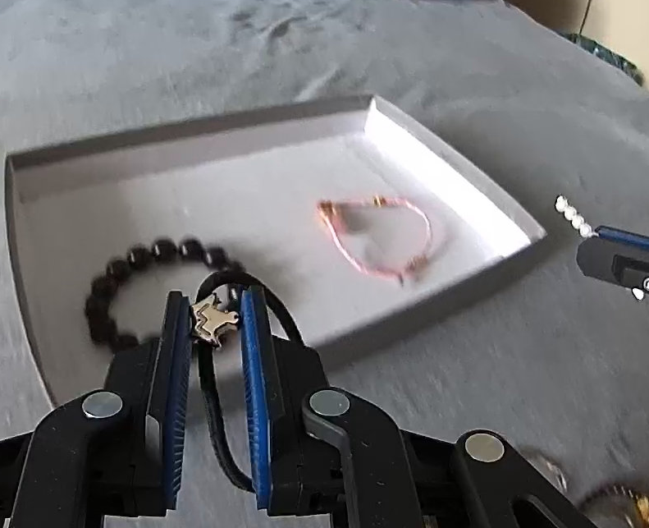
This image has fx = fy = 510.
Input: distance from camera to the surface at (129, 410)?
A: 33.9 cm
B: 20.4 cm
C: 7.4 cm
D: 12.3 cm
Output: C
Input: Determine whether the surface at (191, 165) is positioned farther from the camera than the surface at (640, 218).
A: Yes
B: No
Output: B
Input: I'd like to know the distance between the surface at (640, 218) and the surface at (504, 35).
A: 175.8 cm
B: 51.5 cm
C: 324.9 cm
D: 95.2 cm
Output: B
